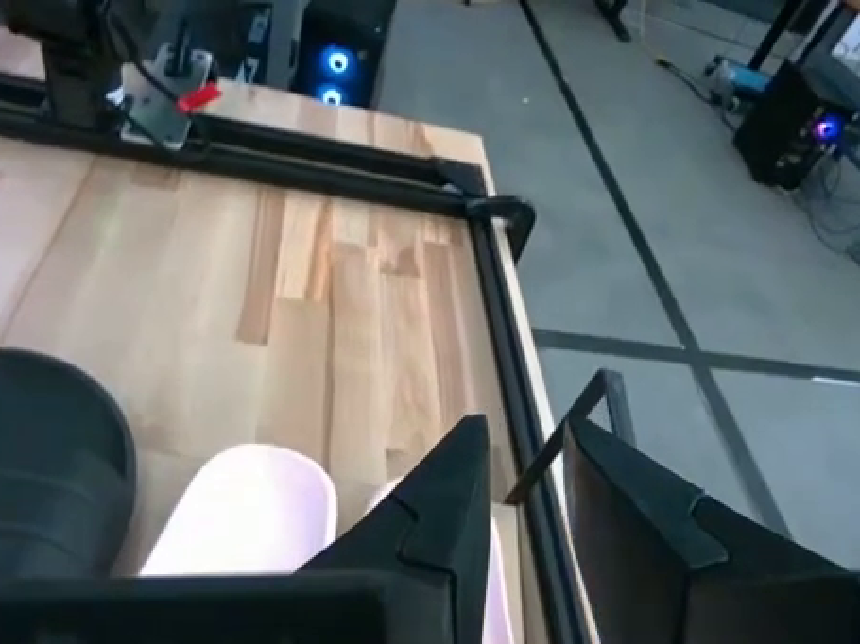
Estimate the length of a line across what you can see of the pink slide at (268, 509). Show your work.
True size ≈ 7.6 cm
Edges: (172, 509), (337, 509)
Size in pixels = 337 - 172 = 165 px
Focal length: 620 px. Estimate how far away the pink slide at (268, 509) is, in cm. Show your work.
Depth = focal length * true size / size in pixels = 620 * 7.6 / 165 = 28.6 cm
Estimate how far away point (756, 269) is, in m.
2.540
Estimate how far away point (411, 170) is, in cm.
65.6
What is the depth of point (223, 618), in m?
0.035
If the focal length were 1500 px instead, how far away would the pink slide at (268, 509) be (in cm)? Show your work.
Depth = focal length * true size / size in pixels = 1500 * 7.6 / 165 = 69.1 cm
